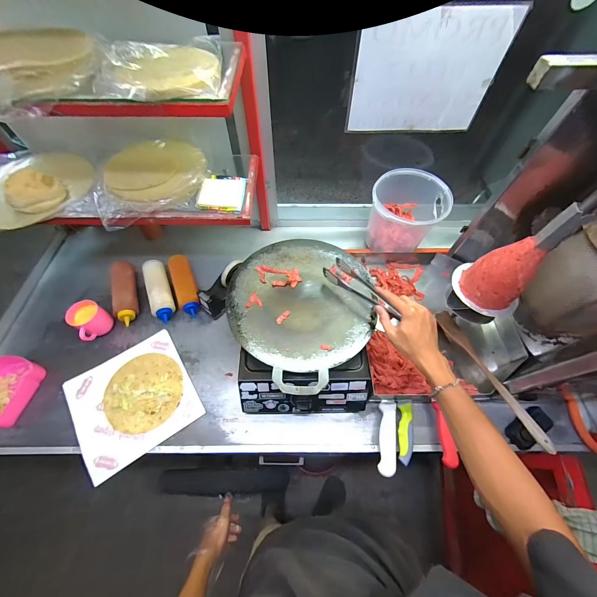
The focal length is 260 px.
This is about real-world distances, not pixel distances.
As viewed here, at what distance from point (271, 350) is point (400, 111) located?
2.059 ft

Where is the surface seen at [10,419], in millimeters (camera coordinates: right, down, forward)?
(-637, 267, 582)

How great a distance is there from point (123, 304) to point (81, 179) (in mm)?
318

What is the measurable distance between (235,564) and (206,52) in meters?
1.895

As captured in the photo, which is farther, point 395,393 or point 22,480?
point 22,480

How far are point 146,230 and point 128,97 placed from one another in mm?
582

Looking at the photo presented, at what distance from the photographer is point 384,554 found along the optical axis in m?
0.359

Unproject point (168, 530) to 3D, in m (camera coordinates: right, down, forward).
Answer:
(-0.564, 1.005, 1.141)

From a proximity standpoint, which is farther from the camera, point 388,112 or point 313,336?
point 388,112

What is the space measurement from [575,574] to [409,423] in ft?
1.028

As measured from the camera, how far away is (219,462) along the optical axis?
3.887 ft

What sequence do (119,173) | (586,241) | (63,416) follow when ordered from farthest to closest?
(63,416) → (119,173) → (586,241)

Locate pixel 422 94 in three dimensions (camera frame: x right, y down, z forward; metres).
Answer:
(0.275, -0.456, 0.587)

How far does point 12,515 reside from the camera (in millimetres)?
1261

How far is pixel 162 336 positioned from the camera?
2.303ft

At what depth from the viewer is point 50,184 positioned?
22.63 inches

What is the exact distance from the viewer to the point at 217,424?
23.77 inches

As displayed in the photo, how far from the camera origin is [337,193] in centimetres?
92.8

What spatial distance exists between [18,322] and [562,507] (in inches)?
55.74

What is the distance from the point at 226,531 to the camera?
1.903 ft

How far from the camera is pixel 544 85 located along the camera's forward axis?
244 mm

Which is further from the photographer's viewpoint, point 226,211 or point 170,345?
point 170,345

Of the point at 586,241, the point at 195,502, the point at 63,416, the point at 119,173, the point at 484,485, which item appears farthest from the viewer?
the point at 195,502
